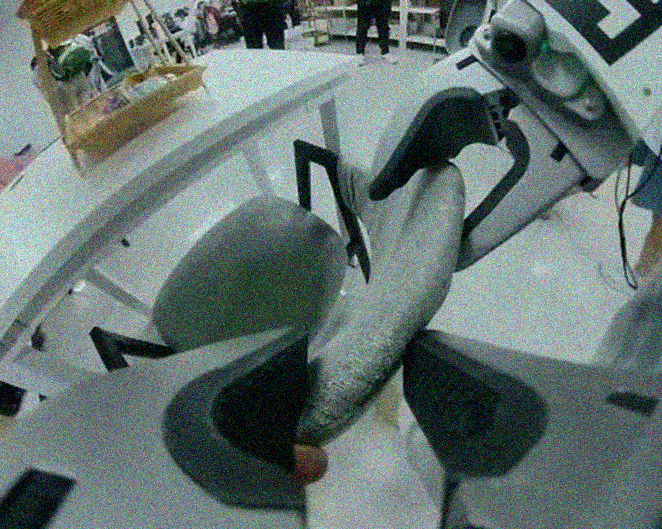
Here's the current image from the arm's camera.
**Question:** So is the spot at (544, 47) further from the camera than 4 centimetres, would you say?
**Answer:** yes

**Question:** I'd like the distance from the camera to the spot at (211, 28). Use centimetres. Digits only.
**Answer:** 308.9

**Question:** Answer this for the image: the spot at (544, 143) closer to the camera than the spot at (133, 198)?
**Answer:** yes

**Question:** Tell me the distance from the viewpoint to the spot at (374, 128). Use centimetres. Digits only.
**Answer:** 151.4

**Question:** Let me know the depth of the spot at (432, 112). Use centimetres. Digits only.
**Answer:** 11.9

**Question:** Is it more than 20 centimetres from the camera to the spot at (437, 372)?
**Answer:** no

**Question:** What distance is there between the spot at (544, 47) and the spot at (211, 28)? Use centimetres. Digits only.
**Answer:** 586.5

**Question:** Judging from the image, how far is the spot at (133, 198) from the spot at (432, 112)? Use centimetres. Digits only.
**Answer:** 31.2

